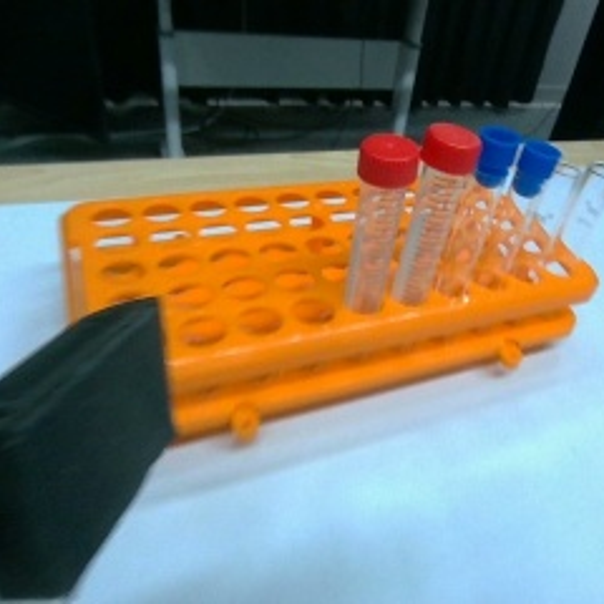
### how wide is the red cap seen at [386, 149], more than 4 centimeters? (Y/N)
N.

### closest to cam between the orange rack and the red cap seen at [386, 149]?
Comparing how far the orange rack and the red cap seen at [386, 149] are from the camera, the nearer is the red cap.

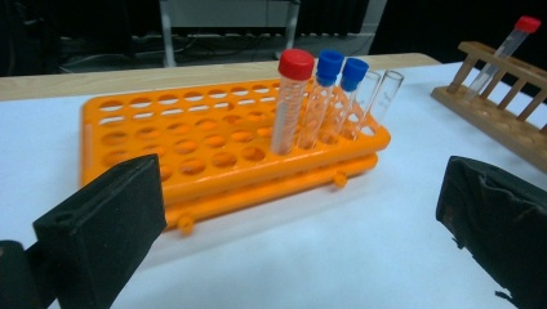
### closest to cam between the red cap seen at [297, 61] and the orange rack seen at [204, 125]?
Comparing how far the red cap seen at [297, 61] and the orange rack seen at [204, 125] are from the camera, the nearer is the red cap.

